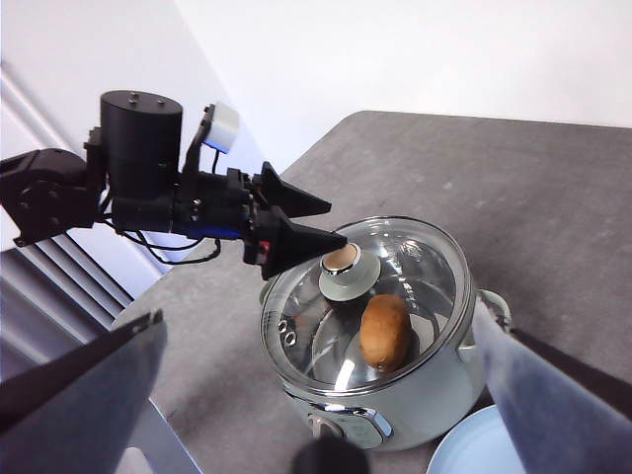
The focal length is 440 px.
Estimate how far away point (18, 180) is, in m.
0.324
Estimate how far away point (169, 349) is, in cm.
76.2
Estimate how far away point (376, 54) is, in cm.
98.7
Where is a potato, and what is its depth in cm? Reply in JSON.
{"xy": [385, 333], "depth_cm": 47.3}
